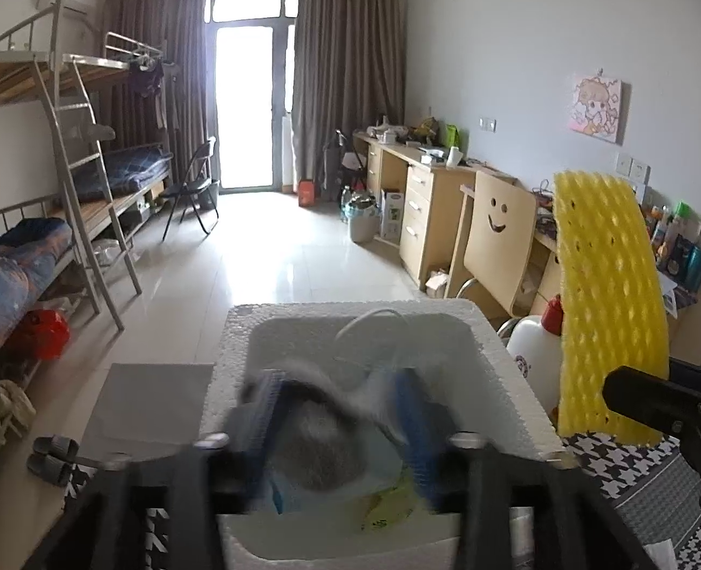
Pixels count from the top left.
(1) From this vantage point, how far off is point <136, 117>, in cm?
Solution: That's 246.8 cm.
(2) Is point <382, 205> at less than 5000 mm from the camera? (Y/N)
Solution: Y
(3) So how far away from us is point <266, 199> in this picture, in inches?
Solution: Maybe 123.3 in.
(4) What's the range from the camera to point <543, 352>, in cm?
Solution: 22.2 cm or so.
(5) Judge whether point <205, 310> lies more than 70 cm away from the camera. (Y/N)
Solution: Y
